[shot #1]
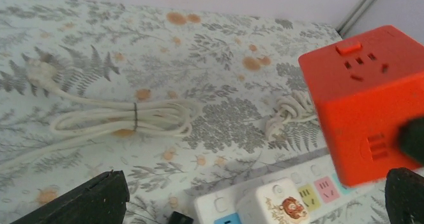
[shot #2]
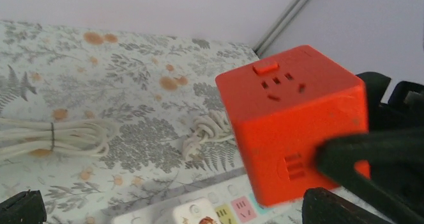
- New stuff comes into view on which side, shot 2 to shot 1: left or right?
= left
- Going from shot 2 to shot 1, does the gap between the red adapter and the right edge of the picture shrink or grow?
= shrink
